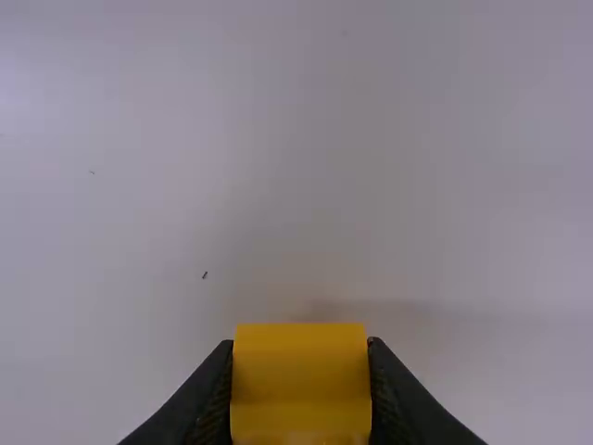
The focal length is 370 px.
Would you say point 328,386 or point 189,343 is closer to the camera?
point 328,386

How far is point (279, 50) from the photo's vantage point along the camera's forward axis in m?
0.095

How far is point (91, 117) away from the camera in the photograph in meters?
0.100

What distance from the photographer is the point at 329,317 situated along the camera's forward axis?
0.380 feet

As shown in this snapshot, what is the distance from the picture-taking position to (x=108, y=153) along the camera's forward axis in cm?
10.2

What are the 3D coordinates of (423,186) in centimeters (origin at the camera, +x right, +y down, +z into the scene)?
(3.6, -1.1, 10.4)

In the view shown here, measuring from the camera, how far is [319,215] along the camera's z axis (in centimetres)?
10.7

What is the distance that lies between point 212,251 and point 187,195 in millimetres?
18

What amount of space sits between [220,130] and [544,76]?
8.8cm

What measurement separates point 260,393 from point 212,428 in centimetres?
1.3

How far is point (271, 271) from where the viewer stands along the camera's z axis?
0.112 m

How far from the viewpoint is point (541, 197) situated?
0.344 feet

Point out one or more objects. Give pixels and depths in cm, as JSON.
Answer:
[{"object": "yellow block", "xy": [301, 380], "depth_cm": 8.1}]

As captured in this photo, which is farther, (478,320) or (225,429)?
(478,320)

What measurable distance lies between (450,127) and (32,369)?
6.05 inches

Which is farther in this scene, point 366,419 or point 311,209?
point 311,209

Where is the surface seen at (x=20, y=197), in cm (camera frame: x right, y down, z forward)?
(-8.2, -0.8, 10.6)

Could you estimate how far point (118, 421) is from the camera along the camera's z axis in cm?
12.7
